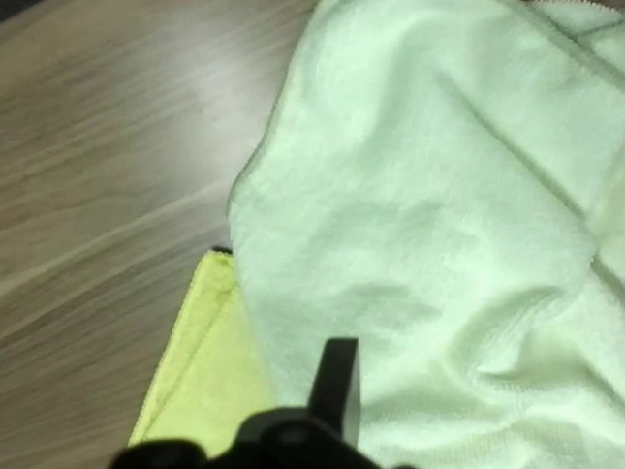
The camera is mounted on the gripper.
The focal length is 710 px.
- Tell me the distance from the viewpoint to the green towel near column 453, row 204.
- around 0.290 m
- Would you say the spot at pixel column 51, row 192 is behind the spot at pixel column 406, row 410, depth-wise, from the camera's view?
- yes
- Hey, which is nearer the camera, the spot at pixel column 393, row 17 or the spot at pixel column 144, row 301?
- the spot at pixel column 393, row 17
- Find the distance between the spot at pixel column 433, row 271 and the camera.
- around 0.292 m
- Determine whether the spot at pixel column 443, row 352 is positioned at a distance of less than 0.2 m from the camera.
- no
